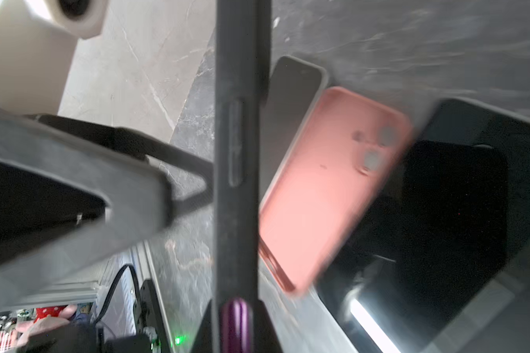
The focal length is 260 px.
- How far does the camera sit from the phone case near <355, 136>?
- Roughly 19.1 centimeters from the viewpoint.
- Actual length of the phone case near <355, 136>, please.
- 15.3 centimeters or so.
